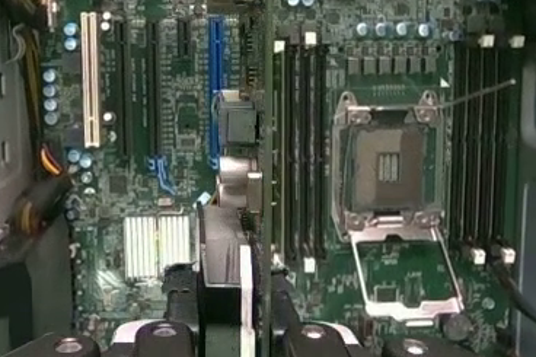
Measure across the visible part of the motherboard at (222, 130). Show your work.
Real size ≈ 32.0 cm
Edges: (43, 128), (516, 135)
Size in pixels = √((516 − 43)² + (135 − 128)²) = 473 px
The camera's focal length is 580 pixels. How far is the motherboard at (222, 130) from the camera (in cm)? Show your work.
Distance from the camera = focal length × real size / size in pixels = 580 × 32.0 / 473 = 39.2 cm
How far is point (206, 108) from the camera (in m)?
0.381
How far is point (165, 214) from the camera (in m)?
0.383
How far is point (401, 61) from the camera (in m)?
0.377
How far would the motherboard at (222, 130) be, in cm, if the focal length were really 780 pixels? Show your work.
Distance from the camera = focal length × real size / size in pixels = 780 × 32.0 / 473 = 52.8 cm
